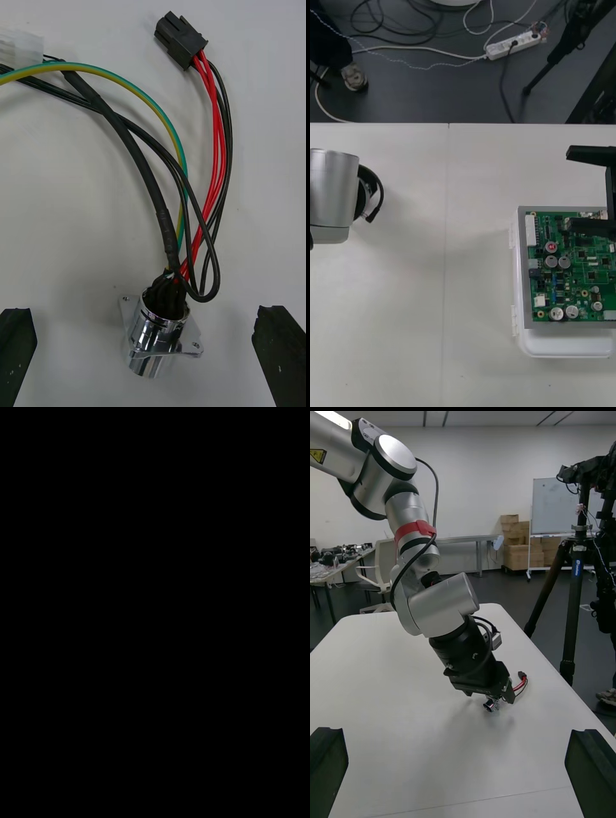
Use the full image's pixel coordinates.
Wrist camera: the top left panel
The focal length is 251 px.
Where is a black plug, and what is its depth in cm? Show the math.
Position in the image: (180, 40)
Opposite edges: (161, 19), (195, 55)
Span in the image = sqrt((195 - 161)^2 + (55 - 19)^2) = 50 px
True span: about 2.5 cm
Depth = focal length * true span / span in the image = 251 * 2.5 / 50 = 12.6 cm
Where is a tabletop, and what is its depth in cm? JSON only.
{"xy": [76, 253], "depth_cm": 11.8}
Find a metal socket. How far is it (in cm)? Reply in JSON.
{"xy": [159, 337], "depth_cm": 9.9}
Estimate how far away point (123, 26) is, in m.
0.128
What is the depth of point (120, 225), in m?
0.123
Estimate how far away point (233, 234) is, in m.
0.134
